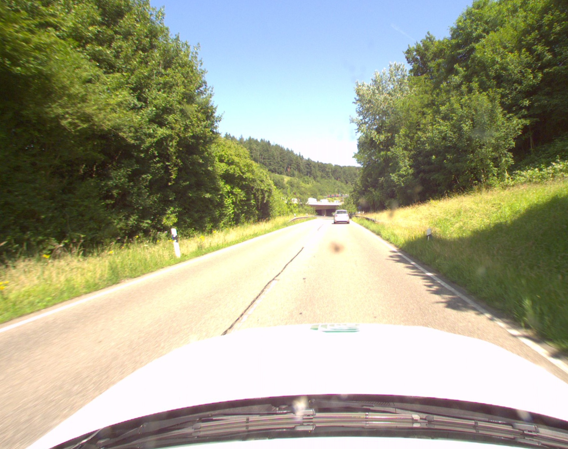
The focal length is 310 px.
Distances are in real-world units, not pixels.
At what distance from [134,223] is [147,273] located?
14.6 feet

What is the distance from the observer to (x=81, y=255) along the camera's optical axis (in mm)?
9816

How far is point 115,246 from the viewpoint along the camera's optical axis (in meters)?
10.8

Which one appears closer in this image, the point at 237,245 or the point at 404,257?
the point at 404,257

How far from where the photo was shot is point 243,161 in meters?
21.9

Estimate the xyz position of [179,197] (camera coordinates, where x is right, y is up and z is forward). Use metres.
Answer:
(-4.71, 1.27, 15.11)

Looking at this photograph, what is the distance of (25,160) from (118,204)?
3.55m

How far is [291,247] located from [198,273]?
518 cm

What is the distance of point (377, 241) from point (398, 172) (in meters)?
25.2

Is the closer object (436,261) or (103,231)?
(436,261)

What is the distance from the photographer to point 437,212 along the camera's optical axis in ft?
57.5

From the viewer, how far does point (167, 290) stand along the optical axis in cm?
644

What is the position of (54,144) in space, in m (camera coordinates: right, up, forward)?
(-5.95, 2.14, 9.09)

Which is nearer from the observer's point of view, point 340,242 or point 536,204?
point 536,204

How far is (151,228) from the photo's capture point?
1449 cm

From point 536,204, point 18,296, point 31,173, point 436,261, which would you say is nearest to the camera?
point 18,296

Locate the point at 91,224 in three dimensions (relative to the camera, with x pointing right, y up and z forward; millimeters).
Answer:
(-5719, 26, 10393)

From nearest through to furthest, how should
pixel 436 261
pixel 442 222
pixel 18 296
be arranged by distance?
pixel 18 296 < pixel 436 261 < pixel 442 222

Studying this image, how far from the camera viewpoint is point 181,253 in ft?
34.7

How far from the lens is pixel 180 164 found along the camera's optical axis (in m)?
14.0

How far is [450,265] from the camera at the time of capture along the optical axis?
6.48m

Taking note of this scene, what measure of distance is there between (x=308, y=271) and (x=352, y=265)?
53.2 inches

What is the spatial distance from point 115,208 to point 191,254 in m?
3.15
